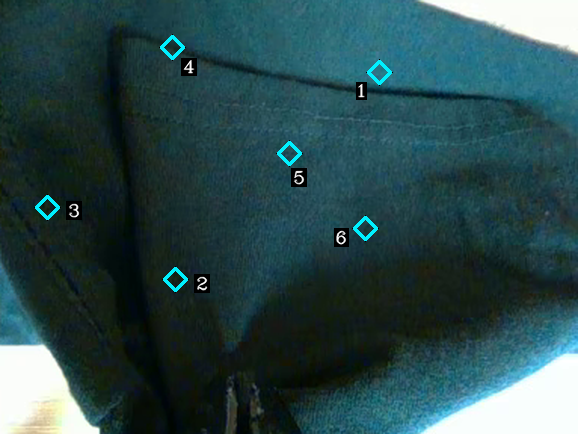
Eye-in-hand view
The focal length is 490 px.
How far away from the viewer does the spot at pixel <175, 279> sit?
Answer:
6.4in.
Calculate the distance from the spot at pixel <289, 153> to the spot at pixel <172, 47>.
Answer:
2.1in.
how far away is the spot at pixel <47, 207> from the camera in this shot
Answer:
5.9in.
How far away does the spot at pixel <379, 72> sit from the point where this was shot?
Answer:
7.0in.
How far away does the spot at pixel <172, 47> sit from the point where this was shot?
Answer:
6.1in.
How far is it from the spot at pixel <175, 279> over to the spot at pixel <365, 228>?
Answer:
3.0in.
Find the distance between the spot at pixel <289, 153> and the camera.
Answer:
6.9in.
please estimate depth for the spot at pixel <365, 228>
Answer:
7.7in.
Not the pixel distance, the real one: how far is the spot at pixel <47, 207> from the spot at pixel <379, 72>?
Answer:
4.8in.
